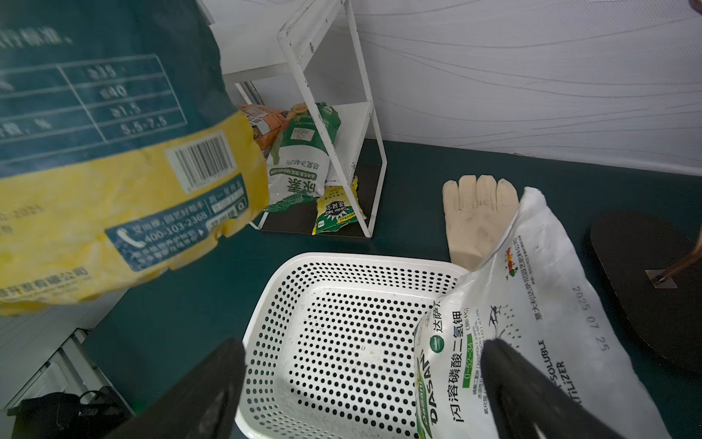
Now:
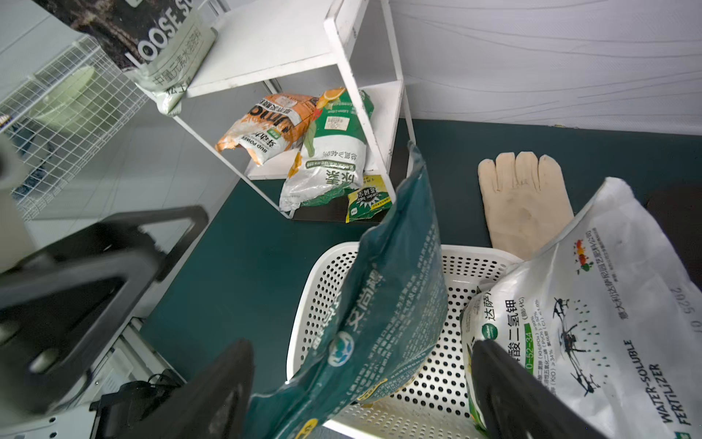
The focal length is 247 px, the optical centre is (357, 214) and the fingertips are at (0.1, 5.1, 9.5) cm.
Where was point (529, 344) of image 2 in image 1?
[470, 354]
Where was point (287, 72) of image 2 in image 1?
[248, 78]
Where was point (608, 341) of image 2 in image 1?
[527, 343]
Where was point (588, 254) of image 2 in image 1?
[514, 260]
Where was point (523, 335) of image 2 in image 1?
[465, 345]
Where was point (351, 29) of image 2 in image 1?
[309, 44]
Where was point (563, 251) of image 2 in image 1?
[498, 260]
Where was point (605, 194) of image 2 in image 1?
[527, 204]
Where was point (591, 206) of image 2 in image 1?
[517, 216]
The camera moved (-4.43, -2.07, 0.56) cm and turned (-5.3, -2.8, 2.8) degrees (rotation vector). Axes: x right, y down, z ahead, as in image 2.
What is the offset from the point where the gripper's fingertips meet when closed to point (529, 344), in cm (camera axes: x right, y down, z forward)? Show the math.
In image 1: (470, 354)
Lens distortion: small
Corrected for the turn = (470, 354) rotated by (5.3, 2.8, -2.8) degrees = (485, 322)
Disparity in x = 485 - 529 = -44 px
Pixels from centre = 485 - 357 = 128 px
Depth = (focal length × move right - pixels from centre × move ahead) / disparity = (247 × (-4.43) - 128 × 0.56) / (-44) = (-1094.21 - 71.68) / (-44) = -1165.89 / (-44) = 26.5 cm
Right of the camera ≈ 18.6 cm
Down from the camera ≈ 13.1 cm
Offset = (right, down, depth) - fingertips = (18.6, 13.1, 26.5) - (0.1, 5.1, 9.5) = (18.5, 8.0, 17.0) cm
If I closed now, would that point be between the fingertips? no
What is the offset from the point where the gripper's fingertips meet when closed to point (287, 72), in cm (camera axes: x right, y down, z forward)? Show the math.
In image 1: (248, 78)
Lens distortion: small
Corrected for the turn = (248, 78) rotated by (5.3, 2.8, -2.8) degrees = (249, 55)
Disparity in x = 249 - 287 = -38 px
Pixels from centre = 249 - 357 = -108 px
Depth = (focal length × move right - pixels from centre × move ahead) / disparity = (247 × (-4.43) - (-108) × 0.56) / (-38) = (-1094.21 - (-60.48)) / (-38) = -1033.73 / (-38) = 27.2 cm
Right of the camera ≈ -7.7 cm
Down from the camera ≈ -14.6 cm
Offset = (right, down, depth) - fingertips = (-7.7, -14.6, 27.2) - (0.1, 5.1, 9.5) = (-7.8, -19.7, 17.7) cm
If I closed now, would that point be between the fingertips? no
